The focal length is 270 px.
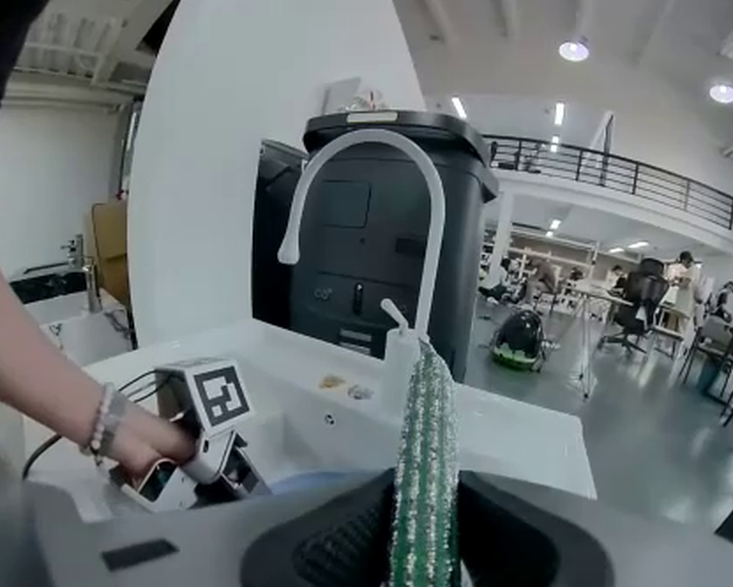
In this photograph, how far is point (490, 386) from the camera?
1.437 metres

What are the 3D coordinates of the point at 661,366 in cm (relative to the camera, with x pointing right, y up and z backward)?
(331.5, -70.1, -177.6)

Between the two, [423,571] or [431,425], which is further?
[431,425]

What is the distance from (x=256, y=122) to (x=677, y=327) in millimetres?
4214

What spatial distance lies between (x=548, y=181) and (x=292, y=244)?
560.8cm

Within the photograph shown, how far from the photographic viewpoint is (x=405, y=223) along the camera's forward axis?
0.665 metres

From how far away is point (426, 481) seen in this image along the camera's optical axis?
7.5 centimetres

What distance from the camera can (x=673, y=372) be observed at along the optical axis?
1619mm

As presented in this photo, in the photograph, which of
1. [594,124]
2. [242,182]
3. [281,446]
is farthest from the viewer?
[594,124]

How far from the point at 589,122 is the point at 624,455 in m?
5.735

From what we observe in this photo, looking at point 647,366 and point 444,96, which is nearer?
point 647,366

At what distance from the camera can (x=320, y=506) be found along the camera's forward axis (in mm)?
66

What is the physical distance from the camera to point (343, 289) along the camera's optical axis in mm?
756

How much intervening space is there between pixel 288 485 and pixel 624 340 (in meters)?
3.583

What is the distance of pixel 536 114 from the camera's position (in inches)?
159.74

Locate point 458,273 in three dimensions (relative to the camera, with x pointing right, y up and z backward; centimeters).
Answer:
(23.1, 5.7, -65.7)

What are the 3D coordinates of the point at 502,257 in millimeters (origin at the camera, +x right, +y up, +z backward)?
(2631, 796, -4827)

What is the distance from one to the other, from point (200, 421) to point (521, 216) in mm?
5910

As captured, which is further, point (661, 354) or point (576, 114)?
point (576, 114)

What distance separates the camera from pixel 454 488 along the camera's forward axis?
2.90 inches

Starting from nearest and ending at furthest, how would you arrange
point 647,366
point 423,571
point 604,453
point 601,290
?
point 423,571 → point 604,453 → point 601,290 → point 647,366

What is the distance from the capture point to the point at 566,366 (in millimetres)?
1750

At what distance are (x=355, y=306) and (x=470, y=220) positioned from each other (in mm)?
383
